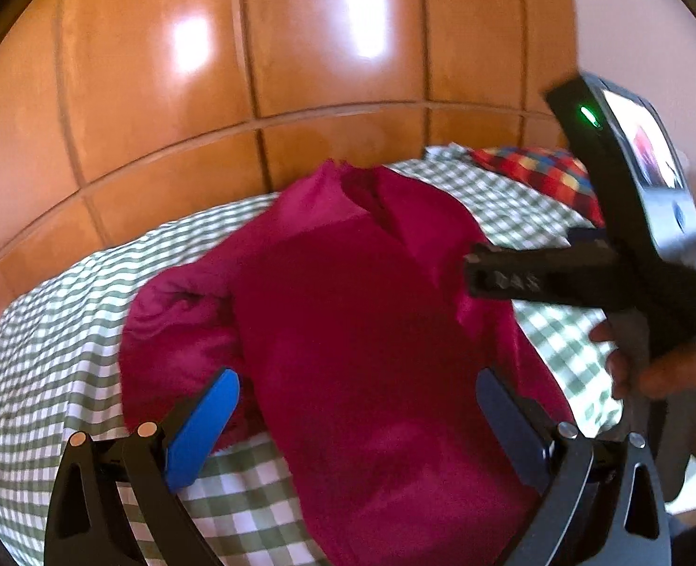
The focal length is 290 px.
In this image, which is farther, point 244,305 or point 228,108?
point 228,108

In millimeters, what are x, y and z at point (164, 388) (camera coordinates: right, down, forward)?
(-138, 79, 176)

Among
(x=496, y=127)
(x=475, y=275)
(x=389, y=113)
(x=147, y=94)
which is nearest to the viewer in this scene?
(x=475, y=275)

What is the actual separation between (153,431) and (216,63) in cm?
55.7

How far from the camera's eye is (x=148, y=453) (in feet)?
0.17

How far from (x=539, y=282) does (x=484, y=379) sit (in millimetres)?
40

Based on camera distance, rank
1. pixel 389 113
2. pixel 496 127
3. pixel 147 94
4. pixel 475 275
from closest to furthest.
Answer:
pixel 475 275
pixel 147 94
pixel 389 113
pixel 496 127

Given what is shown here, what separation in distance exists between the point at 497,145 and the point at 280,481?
0.88 meters

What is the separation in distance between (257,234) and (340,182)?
0.545ft

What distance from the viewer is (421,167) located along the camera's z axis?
1.779ft

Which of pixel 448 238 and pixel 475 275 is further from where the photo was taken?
pixel 448 238

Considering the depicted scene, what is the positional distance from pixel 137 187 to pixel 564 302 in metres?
0.64

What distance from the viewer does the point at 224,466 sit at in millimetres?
151

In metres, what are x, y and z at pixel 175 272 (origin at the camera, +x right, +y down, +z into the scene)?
(-0.166, -0.011, 0.243)

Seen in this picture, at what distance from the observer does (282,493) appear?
0.458 ft

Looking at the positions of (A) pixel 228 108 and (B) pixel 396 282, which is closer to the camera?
(B) pixel 396 282

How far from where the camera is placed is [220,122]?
43.9 cm

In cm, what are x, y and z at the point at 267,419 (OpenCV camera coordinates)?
(-5.1, 8.5, 16.2)

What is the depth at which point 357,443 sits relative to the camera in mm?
139

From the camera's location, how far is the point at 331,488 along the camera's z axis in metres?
0.12

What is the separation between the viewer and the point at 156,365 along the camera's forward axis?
185 mm

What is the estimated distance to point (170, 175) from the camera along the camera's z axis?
456mm

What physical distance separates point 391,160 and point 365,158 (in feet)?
0.21
